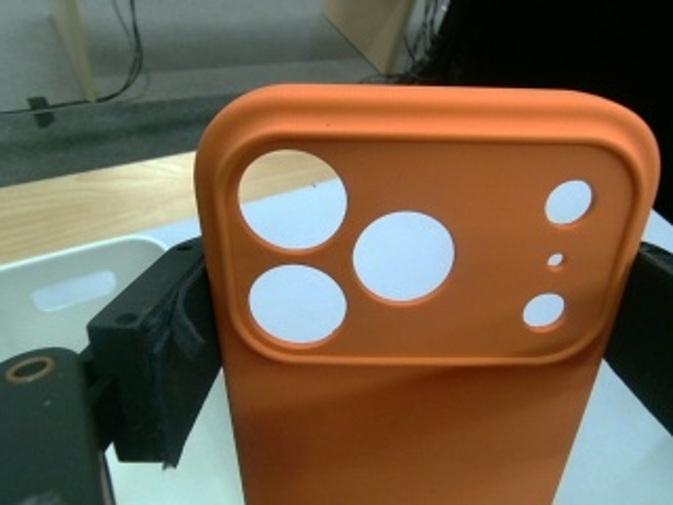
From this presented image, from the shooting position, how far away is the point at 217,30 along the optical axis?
6.456ft

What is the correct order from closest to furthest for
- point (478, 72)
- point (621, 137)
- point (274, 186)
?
1. point (621, 137)
2. point (274, 186)
3. point (478, 72)

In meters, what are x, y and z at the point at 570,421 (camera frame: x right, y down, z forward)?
(0.049, 0.035, 0.092)

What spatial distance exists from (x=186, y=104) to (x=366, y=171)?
5.622ft

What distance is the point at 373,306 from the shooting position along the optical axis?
0.272 ft

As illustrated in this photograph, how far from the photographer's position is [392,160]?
0.235 feet

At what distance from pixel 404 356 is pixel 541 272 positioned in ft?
0.096

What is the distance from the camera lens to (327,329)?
357mm

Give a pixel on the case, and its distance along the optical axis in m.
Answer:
(421,316), 0.083 m

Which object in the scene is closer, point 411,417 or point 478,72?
point 411,417

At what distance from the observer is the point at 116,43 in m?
1.639

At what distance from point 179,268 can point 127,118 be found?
5.352 feet

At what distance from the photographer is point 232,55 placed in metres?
1.872

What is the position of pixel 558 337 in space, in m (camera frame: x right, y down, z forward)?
(0.042, 0.016, 0.084)

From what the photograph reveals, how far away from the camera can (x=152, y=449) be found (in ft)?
0.237

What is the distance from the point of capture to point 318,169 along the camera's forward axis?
1.662ft

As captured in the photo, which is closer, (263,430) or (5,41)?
(263,430)

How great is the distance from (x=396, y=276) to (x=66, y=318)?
0.815ft
